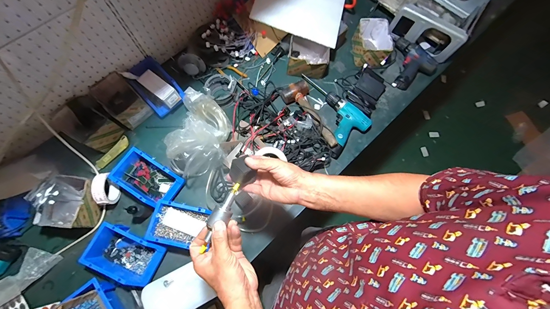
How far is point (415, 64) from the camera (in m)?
0.879
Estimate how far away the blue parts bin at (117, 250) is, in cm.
67.5
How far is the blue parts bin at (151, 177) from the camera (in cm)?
73.2
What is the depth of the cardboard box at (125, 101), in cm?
79.6
